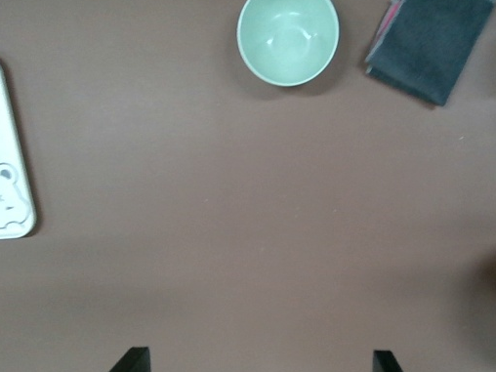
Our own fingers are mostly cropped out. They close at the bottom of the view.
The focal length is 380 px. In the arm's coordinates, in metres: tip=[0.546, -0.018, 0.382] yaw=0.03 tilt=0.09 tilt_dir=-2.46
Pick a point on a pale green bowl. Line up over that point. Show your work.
Pale green bowl: pixel (288, 34)
Going straight down, the gripper lands at: (297, 218)
Error right in the picture ≈ -0.009 m
Error up in the picture ≈ 0.242 m
Picture right, in the arm's axes = (cos(yaw), sin(yaw)) = (cos(0.03), sin(0.03)) = (1.000, 0.030)
Picture up, in the arm's axes = (-sin(yaw), cos(yaw)) = (-0.030, 1.000)
Move = error right * picture right + error up * picture up = -0.009 * (1.000, 0.030) + 0.242 * (-0.030, 1.000) = (-0.016, 0.242) m
Target = tip + move = (0.546, -0.018) + (-0.016, 0.242) = (0.530, 0.224) m
Distance to move = sqrt((-0.016)^2 + 0.242^2) = 0.243 m
Lined up already (within 0.02 m)? 0.243 >= 0.02, so no
